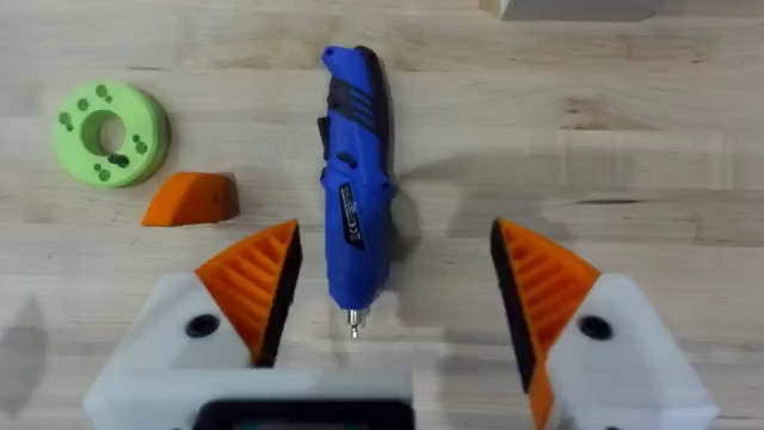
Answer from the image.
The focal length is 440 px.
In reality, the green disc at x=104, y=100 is 0.089 metres wide.
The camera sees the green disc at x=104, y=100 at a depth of 0.355 metres.
